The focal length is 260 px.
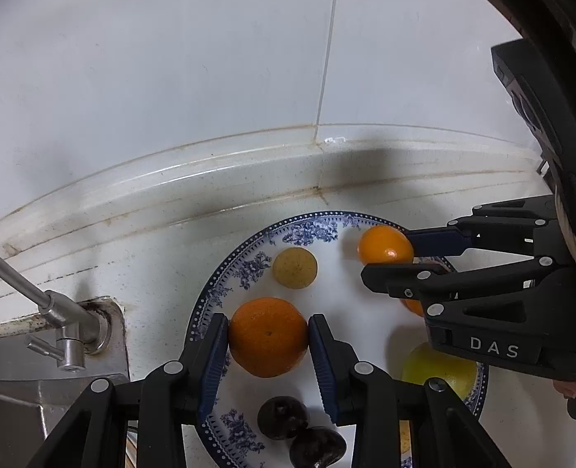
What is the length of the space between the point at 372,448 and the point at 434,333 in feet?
0.164

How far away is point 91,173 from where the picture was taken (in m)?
0.144

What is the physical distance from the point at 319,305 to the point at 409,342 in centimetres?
7.1

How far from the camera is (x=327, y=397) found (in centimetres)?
7.5

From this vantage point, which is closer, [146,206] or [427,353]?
[427,353]

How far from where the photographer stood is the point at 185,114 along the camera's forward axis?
0.147 metres

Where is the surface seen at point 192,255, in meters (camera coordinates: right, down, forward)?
(-0.072, 0.015, 0.183)

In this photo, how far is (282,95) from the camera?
163 millimetres

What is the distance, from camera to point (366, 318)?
6.27 inches

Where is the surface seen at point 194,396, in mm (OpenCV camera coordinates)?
(-29, 50, 63)

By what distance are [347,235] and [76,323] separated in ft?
0.686

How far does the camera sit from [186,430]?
0.108 m

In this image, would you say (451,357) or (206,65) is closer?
(451,357)

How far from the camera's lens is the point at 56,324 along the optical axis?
0.105 m

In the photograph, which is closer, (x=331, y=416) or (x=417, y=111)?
(x=331, y=416)

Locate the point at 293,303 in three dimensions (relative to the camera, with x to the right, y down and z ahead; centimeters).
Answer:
(0.4, 4.5, 16.1)

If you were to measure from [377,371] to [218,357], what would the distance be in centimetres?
6.1

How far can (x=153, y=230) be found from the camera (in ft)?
0.633

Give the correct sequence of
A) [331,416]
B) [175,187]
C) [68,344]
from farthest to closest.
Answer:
[175,187]
[68,344]
[331,416]

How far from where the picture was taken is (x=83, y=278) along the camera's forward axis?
159mm

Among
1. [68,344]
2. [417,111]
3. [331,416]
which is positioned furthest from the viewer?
[417,111]

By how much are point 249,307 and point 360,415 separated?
0.071 metres

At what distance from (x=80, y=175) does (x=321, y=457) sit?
239 millimetres
